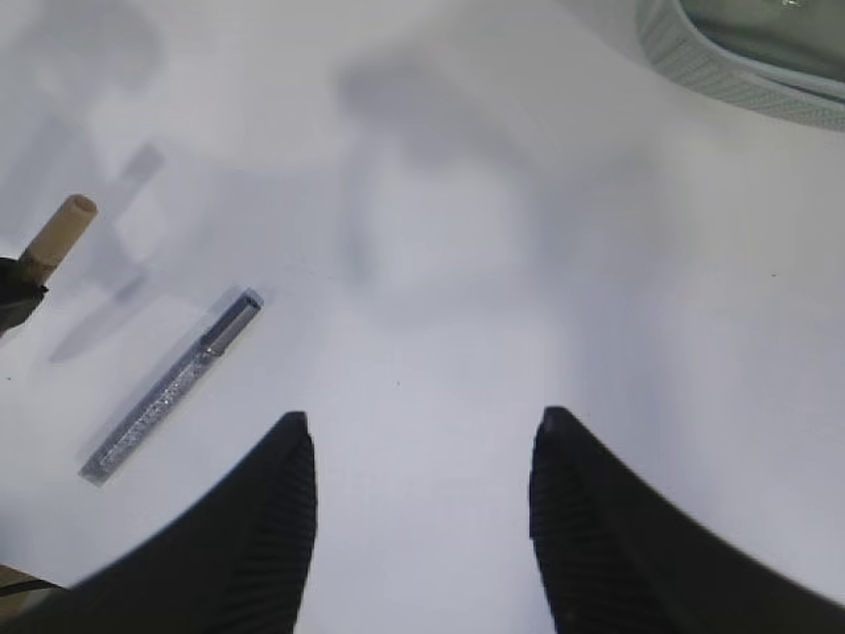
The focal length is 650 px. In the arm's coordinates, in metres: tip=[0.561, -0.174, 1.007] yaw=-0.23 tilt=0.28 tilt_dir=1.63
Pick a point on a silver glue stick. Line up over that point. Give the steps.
Silver glue stick: at (173, 386)
Where the gripper would land: (445, 275)
Offset right in the image ≈ -0.139 m
Offset up in the image ≈ -0.056 m
Image right, in the arm's axes = (cos(yaw), sin(yaw)) = (cos(-0.23), sin(-0.23)) = (0.974, -0.228)
Image up, in the arm's axes = (-sin(yaw), cos(yaw)) = (0.228, 0.974)
Move = offset right × image right + offset up × image up = -0.139 × (0.974, -0.228) + (-0.056) × (0.228, 0.974) = (-0.148, -0.023) m
Target = tip + move = (0.561, -0.174) + (-0.148, -0.023) = (0.413, -0.197) m
Length of the move = √((-0.148)² + (-0.023)²) = 0.150 m
Lined up before the move (within 0.02 m)? 0.150 ≥ 0.02, so no
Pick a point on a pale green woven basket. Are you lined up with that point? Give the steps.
Pale green woven basket: at (740, 69)
Where the gripper would land: (445, 275)
Offset right in the image ≈ 0.105 m
Offset up in the image ≈ 0.085 m
Image right, in the arm's axes = (cos(yaw), sin(yaw)) = (cos(-0.23), sin(-0.23)) = (0.974, -0.228)
Image up, in the arm's axes = (-sin(yaw), cos(yaw)) = (0.228, 0.974)
Move = offset right × image right + offset up × image up = 0.105 × (0.974, -0.228) + 0.085 × (0.228, 0.974) = (0.122, 0.059) m
Target = tip + move = (0.561, -0.174) + (0.122, 0.059) = (0.683, -0.115) m
Length of the move = √(0.122² + 0.059²) = 0.136 m
Lined up (within 0.02 m)? 0.136 ≥ 0.02, so no
